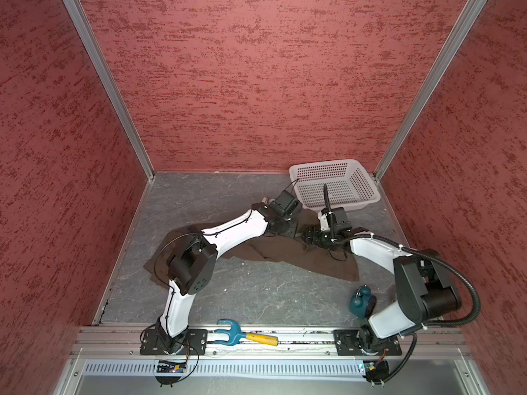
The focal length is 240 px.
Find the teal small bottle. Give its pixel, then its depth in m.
(358, 303), 0.759 m
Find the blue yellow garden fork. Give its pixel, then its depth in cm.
(235, 330), 76.5 cm
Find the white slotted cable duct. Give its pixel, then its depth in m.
(278, 368), 0.715 m
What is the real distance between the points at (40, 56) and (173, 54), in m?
0.370
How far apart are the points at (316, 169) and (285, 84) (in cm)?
43.1
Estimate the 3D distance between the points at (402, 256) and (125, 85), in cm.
106.2
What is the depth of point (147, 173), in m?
1.240
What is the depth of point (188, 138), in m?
1.104
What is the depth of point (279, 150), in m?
1.153
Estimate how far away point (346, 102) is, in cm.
96.9
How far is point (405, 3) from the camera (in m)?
0.721
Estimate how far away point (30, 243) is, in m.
0.597
